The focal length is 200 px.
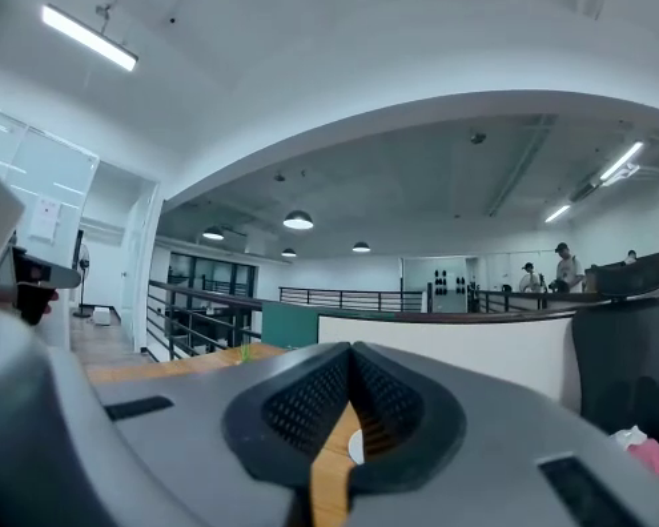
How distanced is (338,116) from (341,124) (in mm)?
60

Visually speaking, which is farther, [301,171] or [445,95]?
[301,171]

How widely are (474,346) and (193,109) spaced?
4040mm

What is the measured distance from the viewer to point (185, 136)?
8.403ft

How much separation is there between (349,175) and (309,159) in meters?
0.808

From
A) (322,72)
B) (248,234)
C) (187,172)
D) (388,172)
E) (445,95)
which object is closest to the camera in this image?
(445,95)

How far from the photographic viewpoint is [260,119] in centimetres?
160.8

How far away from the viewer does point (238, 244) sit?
18.786ft

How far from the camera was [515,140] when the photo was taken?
77.14 inches

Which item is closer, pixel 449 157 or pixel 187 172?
pixel 187 172

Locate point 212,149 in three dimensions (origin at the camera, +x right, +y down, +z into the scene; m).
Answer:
(-1.433, -1.310, 2.020)

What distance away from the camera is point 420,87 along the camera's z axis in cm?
87.8

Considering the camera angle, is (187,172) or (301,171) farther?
(301,171)

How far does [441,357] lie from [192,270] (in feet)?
21.698

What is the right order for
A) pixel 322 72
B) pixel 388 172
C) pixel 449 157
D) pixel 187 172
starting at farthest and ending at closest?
pixel 388 172 > pixel 449 157 > pixel 187 172 > pixel 322 72

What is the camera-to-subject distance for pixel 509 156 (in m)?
2.305

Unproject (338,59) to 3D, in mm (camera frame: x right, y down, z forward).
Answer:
(25, -1743, 1218)

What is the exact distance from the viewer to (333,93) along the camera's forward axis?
119.9cm

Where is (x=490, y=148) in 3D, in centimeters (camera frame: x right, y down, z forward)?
(256.5, -183.1, 228.2)

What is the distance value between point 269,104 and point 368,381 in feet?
7.401

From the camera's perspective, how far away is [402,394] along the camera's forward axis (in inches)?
2.61

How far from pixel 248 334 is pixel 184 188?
2187mm

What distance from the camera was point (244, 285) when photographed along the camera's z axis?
5904 mm
